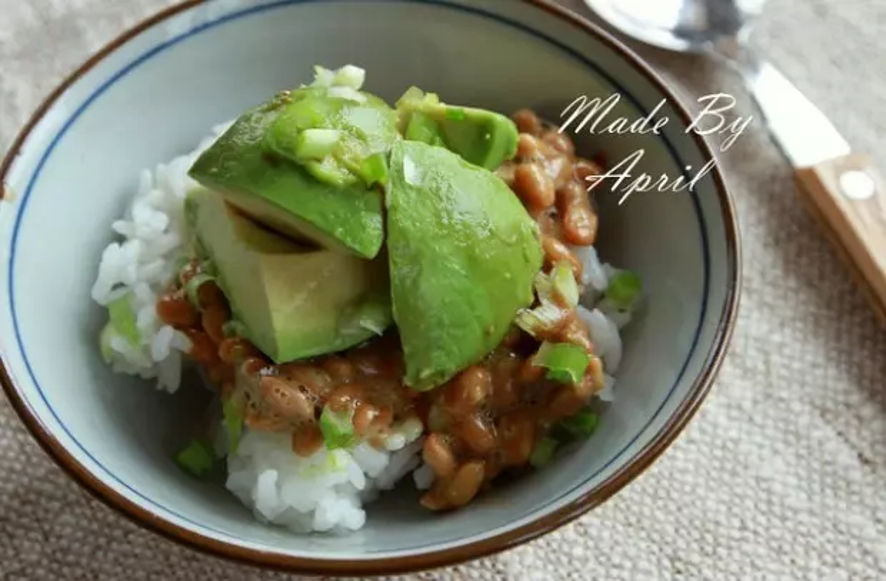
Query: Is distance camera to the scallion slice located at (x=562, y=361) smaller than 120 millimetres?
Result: no
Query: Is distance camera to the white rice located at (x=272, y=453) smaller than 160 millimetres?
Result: no
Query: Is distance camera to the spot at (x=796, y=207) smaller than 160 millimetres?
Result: no
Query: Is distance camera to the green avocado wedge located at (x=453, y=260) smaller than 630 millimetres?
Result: yes
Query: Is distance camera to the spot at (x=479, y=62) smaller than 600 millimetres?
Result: yes
